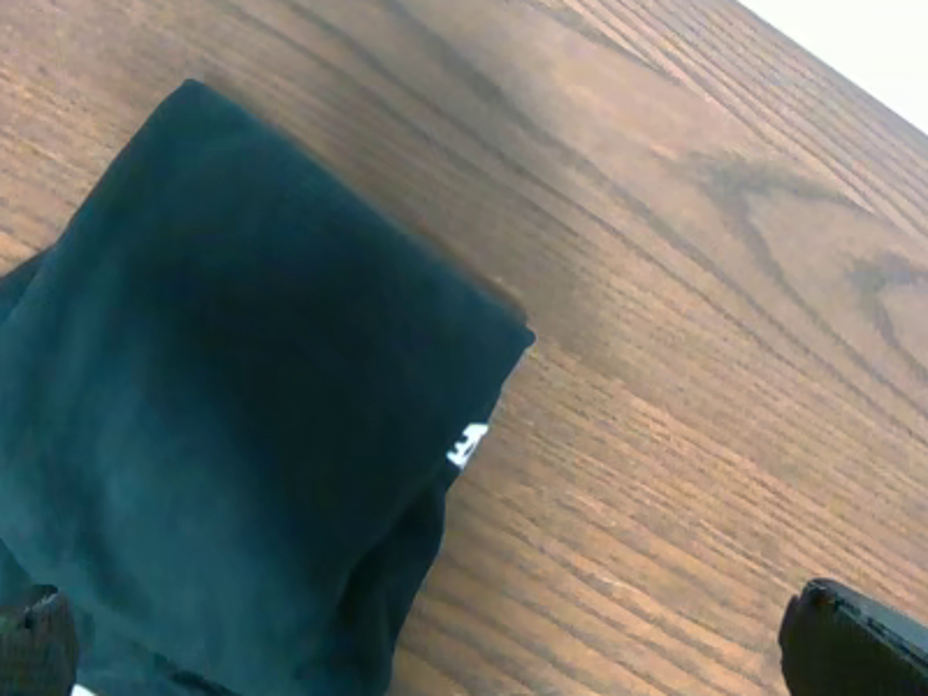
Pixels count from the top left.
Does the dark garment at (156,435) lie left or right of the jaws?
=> left
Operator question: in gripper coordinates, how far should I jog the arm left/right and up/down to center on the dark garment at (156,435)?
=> left: 8.0 cm / down: 4.5 cm
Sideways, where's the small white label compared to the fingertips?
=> right: 1.0 cm
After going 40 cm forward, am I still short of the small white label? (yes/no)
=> no
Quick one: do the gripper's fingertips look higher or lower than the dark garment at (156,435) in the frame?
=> lower
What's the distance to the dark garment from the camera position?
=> approx. 21.9 cm
